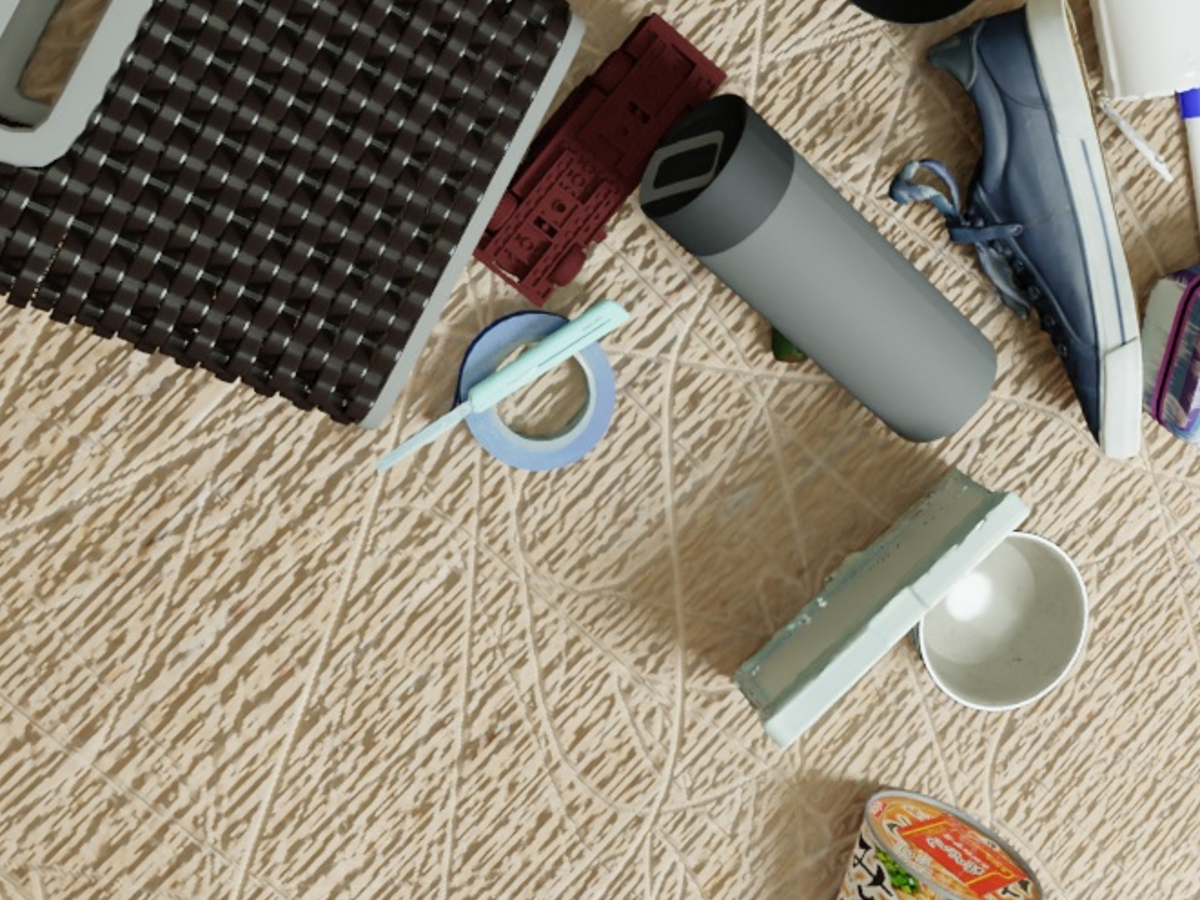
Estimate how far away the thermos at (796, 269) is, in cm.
95.8
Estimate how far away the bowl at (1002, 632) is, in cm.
106.1
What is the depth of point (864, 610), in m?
0.98
